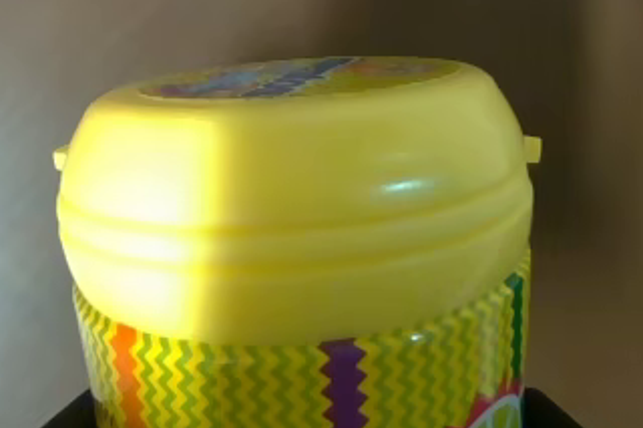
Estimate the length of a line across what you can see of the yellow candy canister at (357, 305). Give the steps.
Physical size ≈ 5.1 cm
Endpoints: (77, 305), (527, 305)
Size in the image = 527 − 77 = 450 px
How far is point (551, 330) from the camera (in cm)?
17.9
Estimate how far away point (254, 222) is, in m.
0.06
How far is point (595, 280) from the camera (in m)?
0.18
